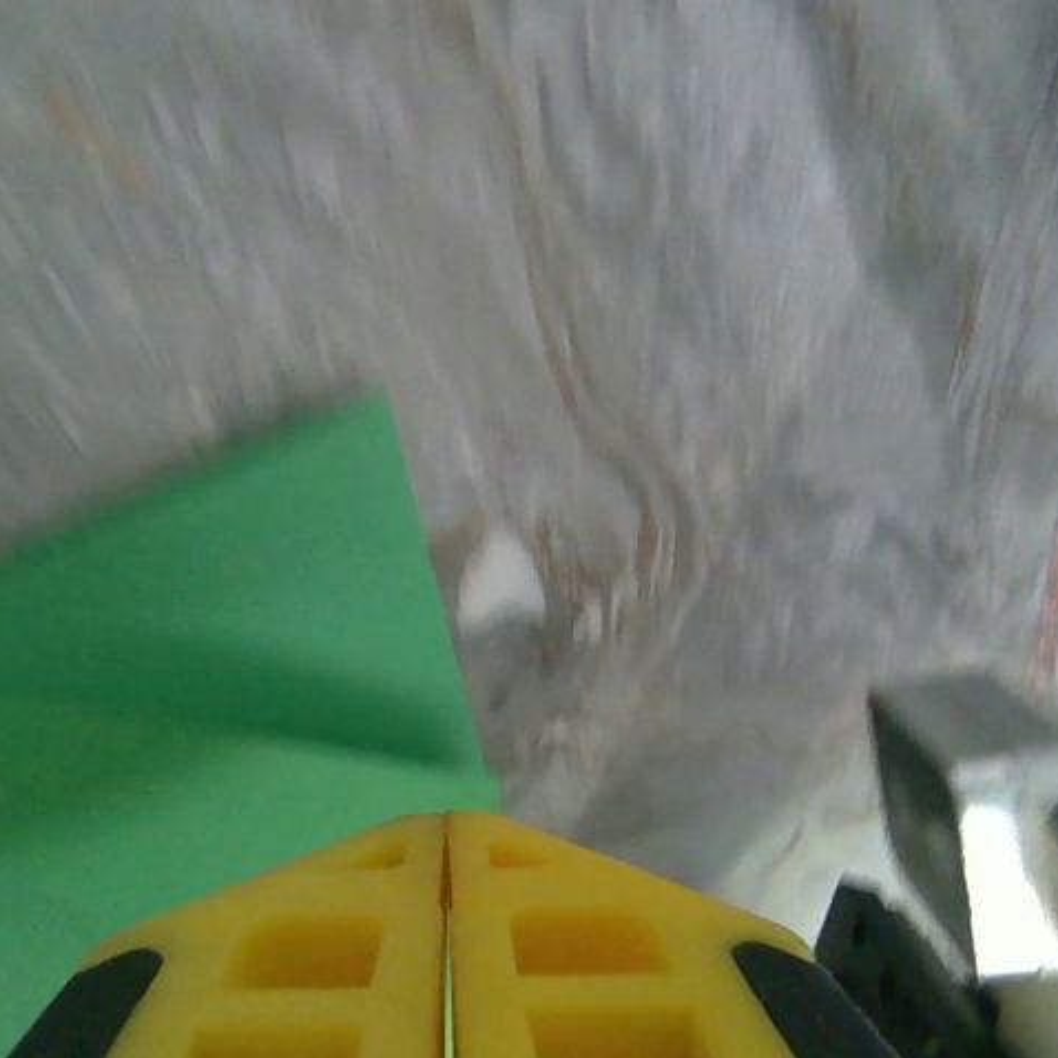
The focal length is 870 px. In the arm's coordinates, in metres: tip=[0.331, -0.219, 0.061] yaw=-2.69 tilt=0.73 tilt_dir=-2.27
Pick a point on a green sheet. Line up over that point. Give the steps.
Green sheet: pixel (204, 685)
Where the gripper would land: (251, 734)
Offset right in the image ≈ -0.007 m
Offset up in the image ≈ 0.009 m
Image right, in the arm's axes = (cos(yaw), sin(yaw)) = (cos(-2.69), sin(-2.69)) = (-0.900, -0.436)
Image up, in the arm's axes = (-sin(yaw), cos(yaw)) = (0.436, -0.900)
Move = offset right × image right + offset up × image up = -0.007 × (-0.900, -0.436) + 0.009 × (0.436, -0.900) = (0.010, -0.005) m
New position = tip + move = (0.331, -0.219) + (0.010, -0.005) = (0.341, -0.224) m
Length of the move = √(0.010² + (-0.005)²) = 0.011 m
Lined up before moving (within 0.02 m)? 0.011 < 0.02, so yes
